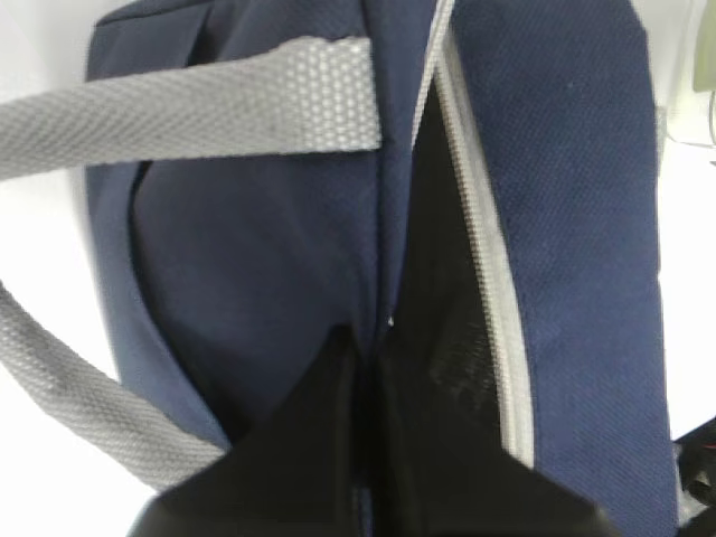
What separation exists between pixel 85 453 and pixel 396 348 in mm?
288

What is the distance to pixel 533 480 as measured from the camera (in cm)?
6.5

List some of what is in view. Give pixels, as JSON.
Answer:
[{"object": "zipper", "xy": [481, 281]}]

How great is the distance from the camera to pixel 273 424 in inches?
3.05

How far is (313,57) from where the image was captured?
0.093m

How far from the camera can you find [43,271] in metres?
0.303

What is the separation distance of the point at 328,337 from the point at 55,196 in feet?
0.829

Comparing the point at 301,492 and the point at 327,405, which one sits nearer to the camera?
the point at 301,492

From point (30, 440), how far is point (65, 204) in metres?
0.133

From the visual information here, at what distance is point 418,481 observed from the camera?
63 mm

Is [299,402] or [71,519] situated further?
[71,519]

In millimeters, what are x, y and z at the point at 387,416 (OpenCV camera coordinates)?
(4, 25, 82)

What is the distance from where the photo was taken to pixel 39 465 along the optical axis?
0.311m

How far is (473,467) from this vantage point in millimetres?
67

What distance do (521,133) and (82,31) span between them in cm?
28.0

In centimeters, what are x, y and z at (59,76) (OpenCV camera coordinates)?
(-15.9, -9.2, 29.6)

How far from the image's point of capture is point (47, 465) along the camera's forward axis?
1.026ft

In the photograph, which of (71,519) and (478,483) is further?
(71,519)
